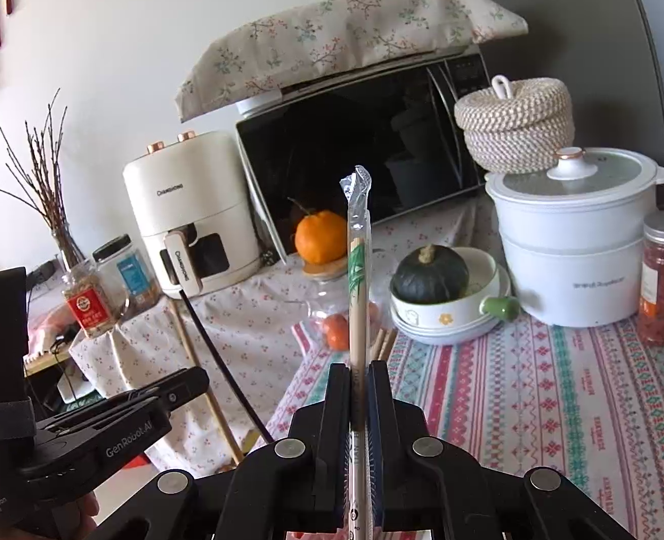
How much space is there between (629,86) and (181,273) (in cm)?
85.0

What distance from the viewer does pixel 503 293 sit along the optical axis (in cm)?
46.0

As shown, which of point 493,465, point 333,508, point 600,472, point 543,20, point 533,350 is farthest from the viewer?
point 543,20

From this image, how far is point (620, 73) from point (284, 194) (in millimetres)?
631

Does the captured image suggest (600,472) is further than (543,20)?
No

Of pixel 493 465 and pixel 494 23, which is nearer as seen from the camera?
pixel 493 465

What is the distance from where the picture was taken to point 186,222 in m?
0.659

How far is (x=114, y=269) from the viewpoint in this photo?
695 mm

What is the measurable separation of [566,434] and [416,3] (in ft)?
2.155

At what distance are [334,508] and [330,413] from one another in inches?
1.19

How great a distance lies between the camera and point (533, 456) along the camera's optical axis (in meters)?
0.289

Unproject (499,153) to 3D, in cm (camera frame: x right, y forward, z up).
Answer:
(21.7, 44.2, 15.2)

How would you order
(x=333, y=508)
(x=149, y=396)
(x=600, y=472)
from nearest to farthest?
(x=333, y=508) → (x=149, y=396) → (x=600, y=472)

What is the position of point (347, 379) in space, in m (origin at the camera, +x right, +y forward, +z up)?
(0.005, 0.114, -0.034)

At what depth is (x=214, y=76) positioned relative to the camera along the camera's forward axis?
0.496m

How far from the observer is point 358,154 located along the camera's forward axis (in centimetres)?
61.7

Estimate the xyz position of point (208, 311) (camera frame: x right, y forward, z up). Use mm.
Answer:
(-243, 710, -80)

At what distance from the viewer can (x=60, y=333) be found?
754 millimetres

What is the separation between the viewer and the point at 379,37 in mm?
531

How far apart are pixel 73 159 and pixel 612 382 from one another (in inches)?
47.55

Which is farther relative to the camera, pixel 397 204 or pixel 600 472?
pixel 397 204

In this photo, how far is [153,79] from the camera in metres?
0.788

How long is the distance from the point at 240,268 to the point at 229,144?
24.6 centimetres
